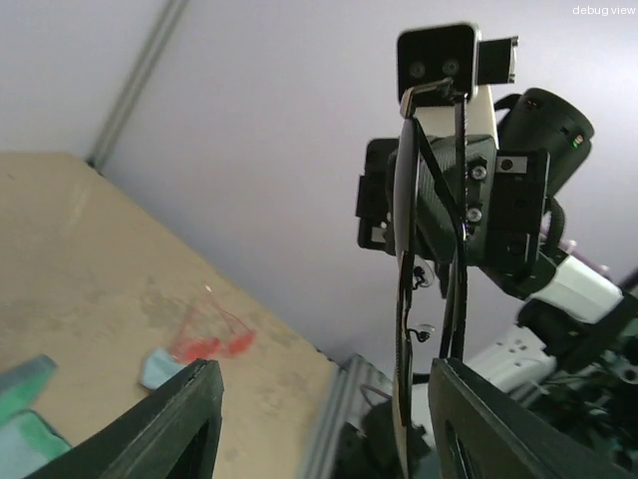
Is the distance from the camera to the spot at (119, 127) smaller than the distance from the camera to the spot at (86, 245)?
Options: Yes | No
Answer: No
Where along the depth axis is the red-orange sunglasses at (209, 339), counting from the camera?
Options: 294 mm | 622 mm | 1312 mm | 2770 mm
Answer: 622 mm
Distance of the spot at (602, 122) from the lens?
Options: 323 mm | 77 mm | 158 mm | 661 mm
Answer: 661 mm
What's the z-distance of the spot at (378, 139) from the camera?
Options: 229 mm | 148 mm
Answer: 229 mm
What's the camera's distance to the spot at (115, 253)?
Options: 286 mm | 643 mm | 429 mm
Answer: 643 mm
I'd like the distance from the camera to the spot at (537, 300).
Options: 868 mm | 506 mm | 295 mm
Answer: 506 mm
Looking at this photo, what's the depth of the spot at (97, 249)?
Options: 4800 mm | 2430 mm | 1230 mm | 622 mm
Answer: 622 mm
